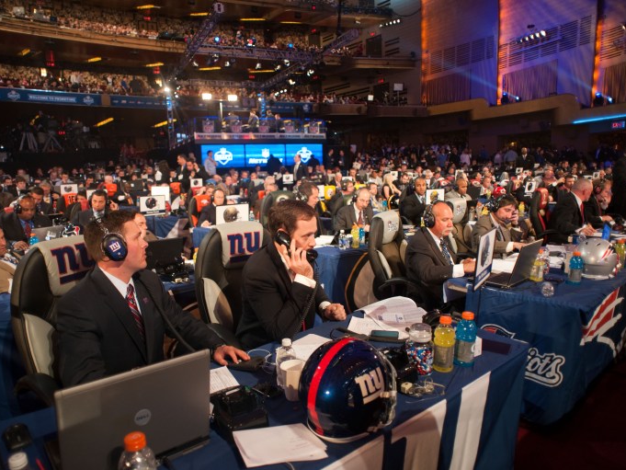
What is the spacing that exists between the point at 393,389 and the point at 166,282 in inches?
105

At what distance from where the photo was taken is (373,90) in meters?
29.0

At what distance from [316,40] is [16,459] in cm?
3319

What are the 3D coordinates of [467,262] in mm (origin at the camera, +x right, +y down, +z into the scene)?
(1229, 219, 3394)

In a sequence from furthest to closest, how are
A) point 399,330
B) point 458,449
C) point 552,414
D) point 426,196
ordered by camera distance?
1. point 426,196
2. point 552,414
3. point 399,330
4. point 458,449

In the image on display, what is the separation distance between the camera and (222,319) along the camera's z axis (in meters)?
2.98

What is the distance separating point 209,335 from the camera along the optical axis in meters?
2.34

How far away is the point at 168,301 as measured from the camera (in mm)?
2456

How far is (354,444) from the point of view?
4.70ft

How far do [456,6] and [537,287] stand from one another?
2439 centimetres

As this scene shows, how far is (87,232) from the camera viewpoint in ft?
7.07

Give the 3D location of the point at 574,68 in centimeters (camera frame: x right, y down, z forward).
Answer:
(1134, -723, 1850)

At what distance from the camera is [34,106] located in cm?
2068

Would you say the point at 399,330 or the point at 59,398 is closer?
the point at 59,398

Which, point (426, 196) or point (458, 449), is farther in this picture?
point (426, 196)

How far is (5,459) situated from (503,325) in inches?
113

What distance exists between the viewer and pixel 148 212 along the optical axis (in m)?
8.10

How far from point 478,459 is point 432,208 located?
200 cm

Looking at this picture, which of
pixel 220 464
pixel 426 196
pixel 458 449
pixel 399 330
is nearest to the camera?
pixel 220 464

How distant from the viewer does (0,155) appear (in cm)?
1646

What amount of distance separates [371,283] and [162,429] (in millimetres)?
3804

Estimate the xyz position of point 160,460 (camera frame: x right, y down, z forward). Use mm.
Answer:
(-473, 699, 1329)

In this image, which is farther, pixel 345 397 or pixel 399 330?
pixel 399 330
